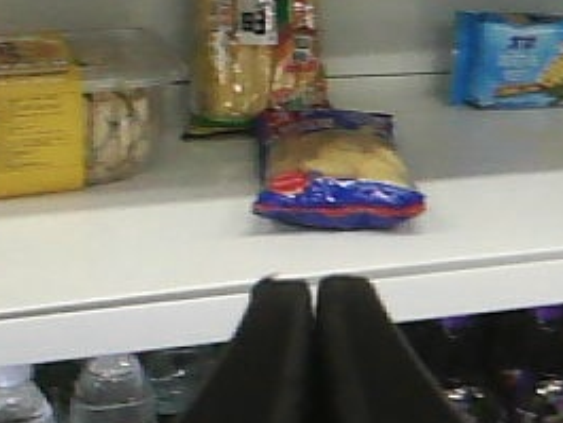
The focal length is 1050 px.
real distance the spot at (x=351, y=302) to the spot at (x=470, y=132)	79.9 centimeters
the spot at (x=534, y=26) / the spot at (x=109, y=88) distance	40.3 centimeters
dist the spot at (x=105, y=49) to the spot at (x=24, y=60)	7.2 centimeters
